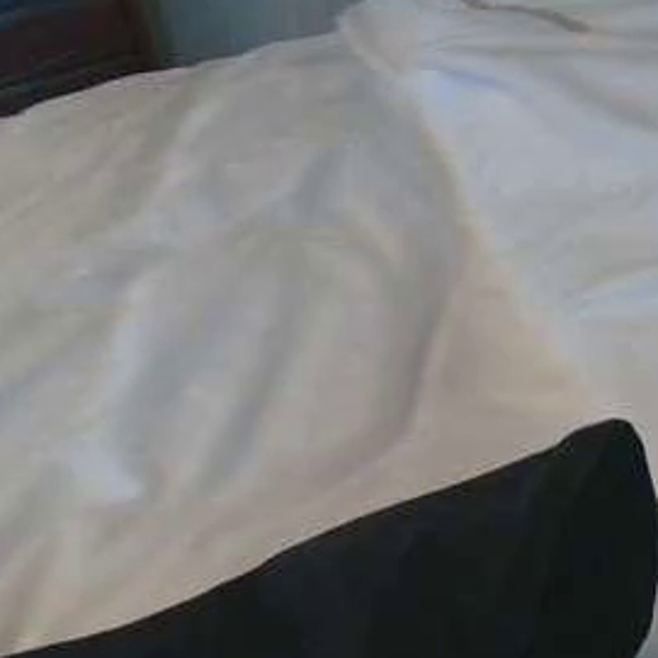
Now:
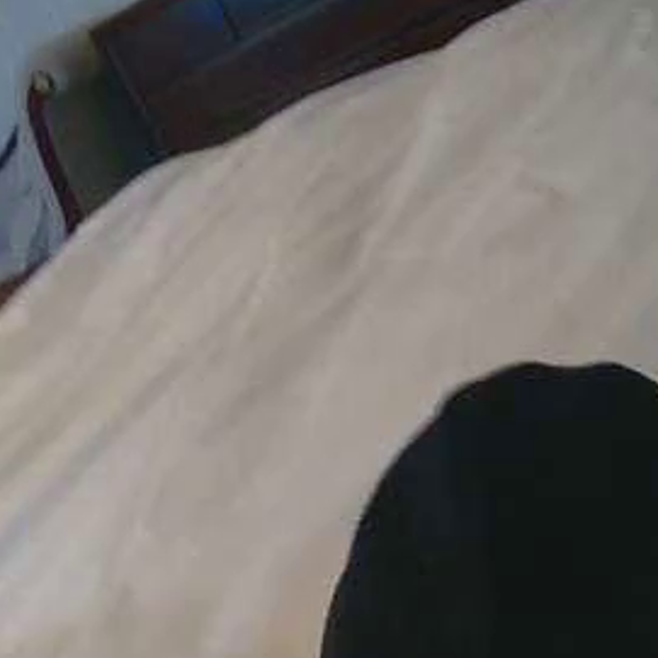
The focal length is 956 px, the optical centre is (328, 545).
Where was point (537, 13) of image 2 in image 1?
[80, 108]
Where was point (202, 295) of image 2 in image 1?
out of view
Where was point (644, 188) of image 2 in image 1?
[7, 315]
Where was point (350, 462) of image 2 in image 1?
out of view
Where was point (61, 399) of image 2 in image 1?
out of view
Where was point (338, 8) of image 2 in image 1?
out of view
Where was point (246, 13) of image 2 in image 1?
out of view
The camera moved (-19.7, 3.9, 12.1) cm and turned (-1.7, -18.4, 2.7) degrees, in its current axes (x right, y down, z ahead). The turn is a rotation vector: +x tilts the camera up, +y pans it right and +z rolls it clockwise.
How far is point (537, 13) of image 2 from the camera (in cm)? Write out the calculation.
In image 1: (80, 108)
Lens distortion: too large to triangulate
Depth ≈ 112.0 cm
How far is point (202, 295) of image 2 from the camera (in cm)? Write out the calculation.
In image 1: out of view, so can't triangulate
Depth ≈ 80.3 cm
